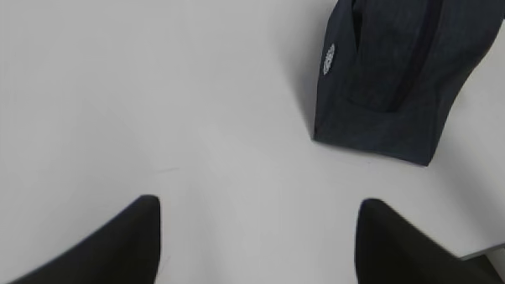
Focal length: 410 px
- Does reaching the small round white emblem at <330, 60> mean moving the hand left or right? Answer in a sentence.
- Relative to the end effector, the small round white emblem at <330, 60> falls on the right.
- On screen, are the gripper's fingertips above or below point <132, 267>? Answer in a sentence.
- The gripper's fingertips appear above point <132, 267> in the image.
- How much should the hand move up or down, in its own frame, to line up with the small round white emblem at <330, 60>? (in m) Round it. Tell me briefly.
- Move 0.03 m down.
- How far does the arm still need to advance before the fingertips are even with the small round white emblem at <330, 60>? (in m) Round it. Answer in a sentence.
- The remaining forward travel before the fingers are even with the small round white emblem at <330, 60> is 0.30 m.
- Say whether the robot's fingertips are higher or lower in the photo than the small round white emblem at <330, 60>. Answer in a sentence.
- In the photo, the robot's fingertips appear lower than the small round white emblem at <330, 60>.
